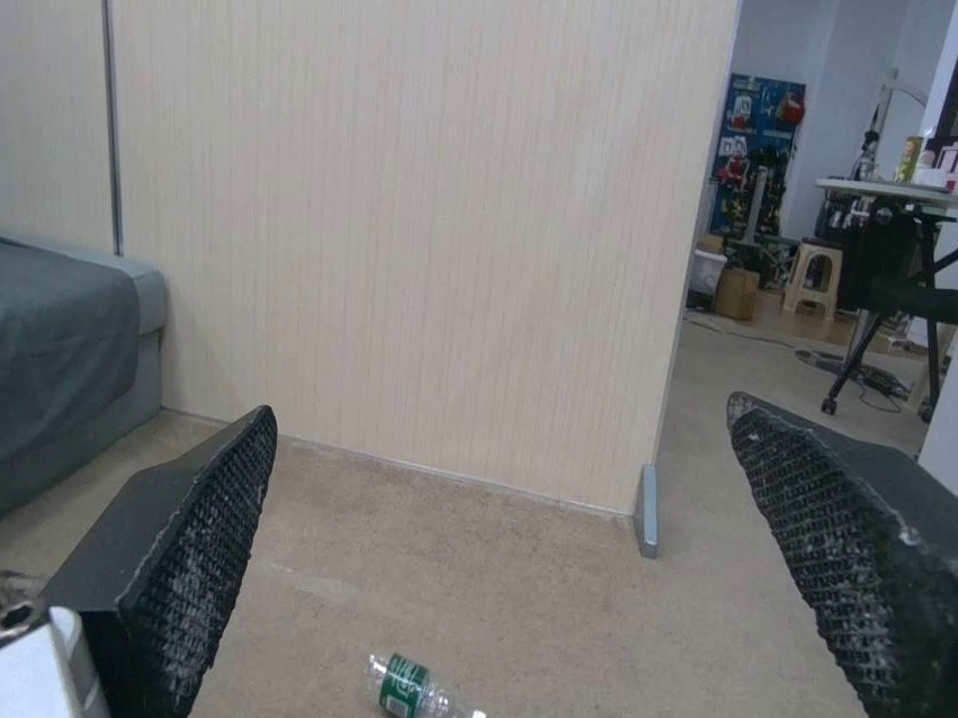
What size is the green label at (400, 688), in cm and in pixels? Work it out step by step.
True size: about 5.5 cm
Edges: (383, 683), (421, 695)
Size in pixels = sqrt((421 - 383)^2 + (695 - 683)^2) = 40 px
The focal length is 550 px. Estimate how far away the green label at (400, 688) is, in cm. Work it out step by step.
Depth = focal length * true size / size in pixels = 550 * 5.5 / 40 = 75.6 cm
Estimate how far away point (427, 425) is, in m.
1.347
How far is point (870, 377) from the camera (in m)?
2.730
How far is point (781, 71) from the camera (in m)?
5.475
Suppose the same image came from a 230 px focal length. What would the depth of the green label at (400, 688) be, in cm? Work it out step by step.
Depth = focal length * true size / size in pixels = 230 * 5.5 / 40 = 31.6 cm
